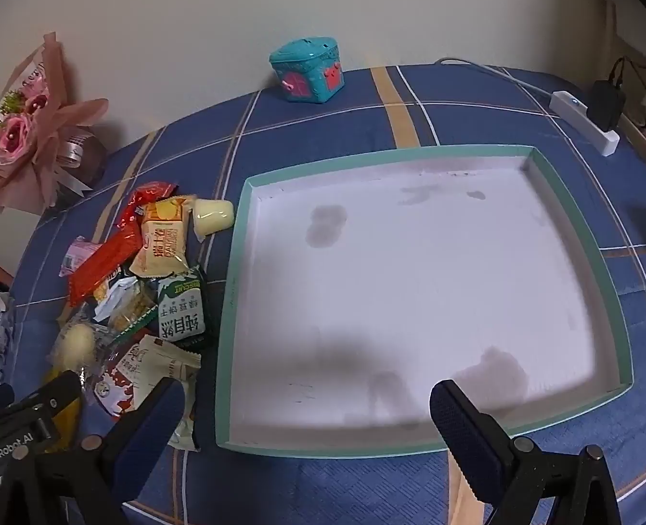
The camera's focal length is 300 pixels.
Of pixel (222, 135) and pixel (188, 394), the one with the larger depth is pixel (222, 135).
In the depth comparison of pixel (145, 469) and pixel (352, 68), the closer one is pixel (145, 469).
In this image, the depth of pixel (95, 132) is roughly 46.4 centimeters.
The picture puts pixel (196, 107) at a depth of 46.8 centimeters.
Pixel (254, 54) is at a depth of 39.8 centimeters.
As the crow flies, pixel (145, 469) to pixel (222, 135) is 41.7 centimeters.
